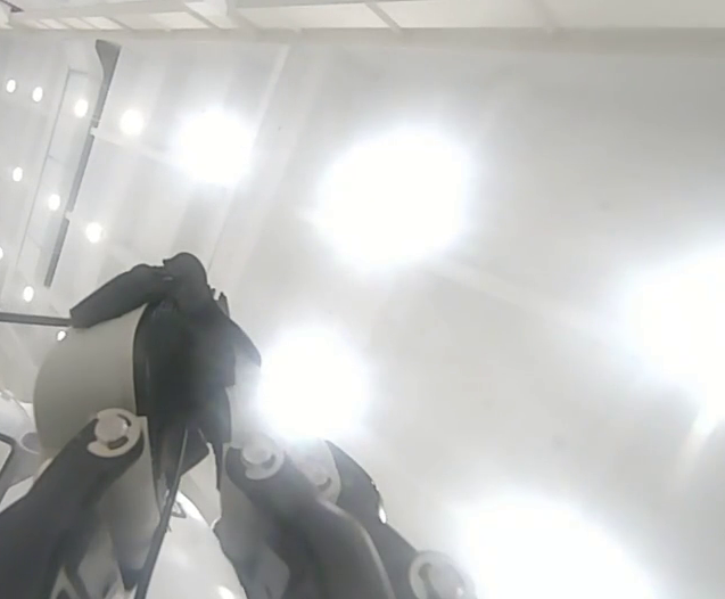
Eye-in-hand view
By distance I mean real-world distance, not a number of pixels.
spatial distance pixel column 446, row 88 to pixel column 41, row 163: 4.7 metres
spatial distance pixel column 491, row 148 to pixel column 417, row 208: 0.4 metres
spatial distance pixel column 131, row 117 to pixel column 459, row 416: 3.9 metres
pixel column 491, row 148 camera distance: 2.7 metres
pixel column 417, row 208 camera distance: 2.6 metres
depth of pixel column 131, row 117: 4.5 metres
